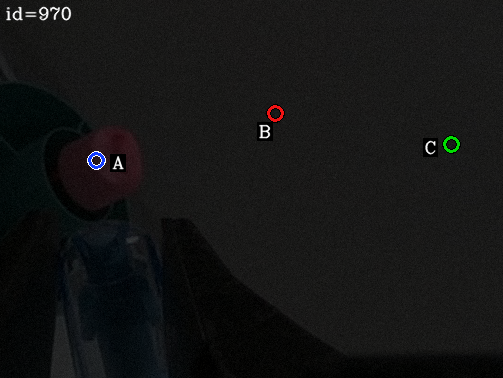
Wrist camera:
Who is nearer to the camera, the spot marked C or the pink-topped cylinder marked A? the pink-topped cylinder marked A
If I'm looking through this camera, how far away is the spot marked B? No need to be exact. 24 in
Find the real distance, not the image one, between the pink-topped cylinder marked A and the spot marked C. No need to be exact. 12 in
